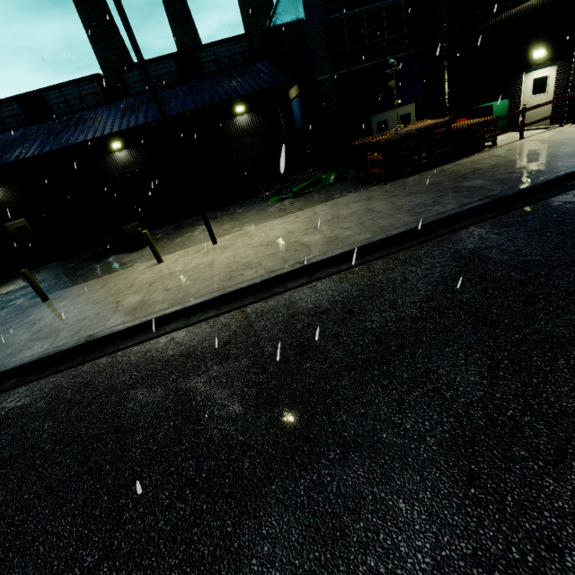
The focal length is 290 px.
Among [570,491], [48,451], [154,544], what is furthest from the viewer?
[48,451]

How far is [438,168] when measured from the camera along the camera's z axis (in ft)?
37.7

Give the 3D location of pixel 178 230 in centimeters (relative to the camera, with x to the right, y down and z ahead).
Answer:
(-604, -316, 1591)

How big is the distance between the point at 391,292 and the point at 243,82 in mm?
19137

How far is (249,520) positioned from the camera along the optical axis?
261 centimetres

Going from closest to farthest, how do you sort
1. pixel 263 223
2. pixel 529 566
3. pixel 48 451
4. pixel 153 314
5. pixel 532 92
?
pixel 529 566 < pixel 48 451 < pixel 153 314 < pixel 263 223 < pixel 532 92

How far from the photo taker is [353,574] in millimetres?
2115

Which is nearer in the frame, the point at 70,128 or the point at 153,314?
the point at 153,314

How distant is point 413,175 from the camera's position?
37.9ft

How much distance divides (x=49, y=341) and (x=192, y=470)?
579cm

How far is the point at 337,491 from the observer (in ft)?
8.59

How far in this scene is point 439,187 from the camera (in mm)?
9172

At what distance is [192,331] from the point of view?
5.91 meters

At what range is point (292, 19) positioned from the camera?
16.8 m

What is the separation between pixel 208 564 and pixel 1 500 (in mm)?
3075

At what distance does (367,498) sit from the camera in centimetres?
251

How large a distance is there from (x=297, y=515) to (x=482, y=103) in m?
21.3

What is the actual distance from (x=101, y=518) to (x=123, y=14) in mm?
10878

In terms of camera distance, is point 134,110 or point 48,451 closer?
point 48,451

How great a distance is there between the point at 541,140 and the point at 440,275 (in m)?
10.4

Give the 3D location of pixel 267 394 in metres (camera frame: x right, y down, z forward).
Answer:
(-0.27, 1.44, 3.86)

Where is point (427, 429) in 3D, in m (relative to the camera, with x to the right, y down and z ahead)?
(1.41, 1.43, 2.90)

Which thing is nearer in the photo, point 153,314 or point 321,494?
point 321,494
